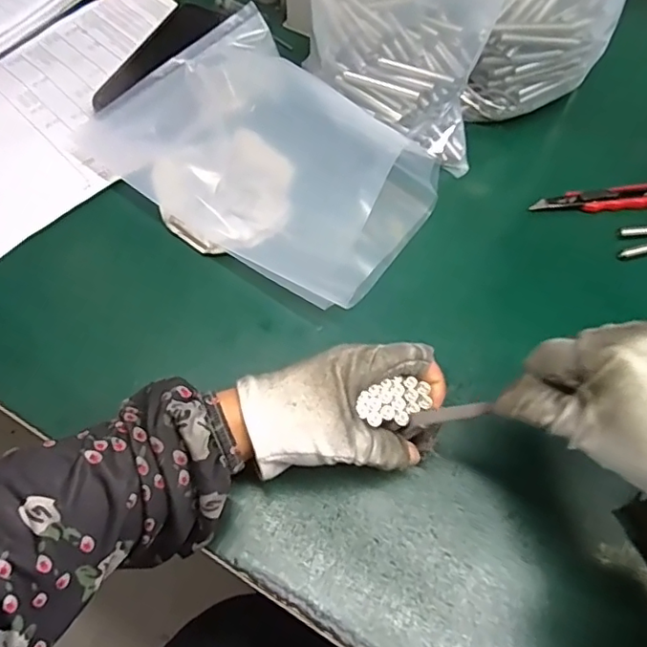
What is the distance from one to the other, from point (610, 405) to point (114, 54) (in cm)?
51.0

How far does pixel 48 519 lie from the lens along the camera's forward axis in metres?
0.262

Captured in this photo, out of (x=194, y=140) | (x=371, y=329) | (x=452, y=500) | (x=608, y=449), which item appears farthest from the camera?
(x=194, y=140)

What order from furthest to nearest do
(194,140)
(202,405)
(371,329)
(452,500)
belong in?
(194,140), (371,329), (452,500), (202,405)

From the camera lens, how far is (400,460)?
1.035ft

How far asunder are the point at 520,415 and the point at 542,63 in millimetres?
303

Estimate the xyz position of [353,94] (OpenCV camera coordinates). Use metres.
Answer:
(0.022, -0.177, 0.433)

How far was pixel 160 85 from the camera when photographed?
18.47 inches

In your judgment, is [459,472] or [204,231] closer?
[459,472]

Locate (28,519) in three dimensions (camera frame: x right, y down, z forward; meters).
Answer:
(-0.139, 0.092, 0.260)

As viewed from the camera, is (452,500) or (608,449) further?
(452,500)

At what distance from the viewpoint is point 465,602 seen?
0.313 meters

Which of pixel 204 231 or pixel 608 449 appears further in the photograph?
pixel 204 231

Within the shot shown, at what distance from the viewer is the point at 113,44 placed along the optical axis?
532 millimetres

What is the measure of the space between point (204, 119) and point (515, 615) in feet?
1.332

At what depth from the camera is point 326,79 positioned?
43.8 cm

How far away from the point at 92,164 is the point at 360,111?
223 mm

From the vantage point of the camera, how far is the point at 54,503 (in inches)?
10.39

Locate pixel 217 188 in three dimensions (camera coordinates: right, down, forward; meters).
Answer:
(-0.082, -0.104, 0.429)

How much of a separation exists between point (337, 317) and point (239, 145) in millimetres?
163

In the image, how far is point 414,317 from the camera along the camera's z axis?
1.325 feet

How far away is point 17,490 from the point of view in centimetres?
26.3

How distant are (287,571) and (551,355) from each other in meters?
0.183
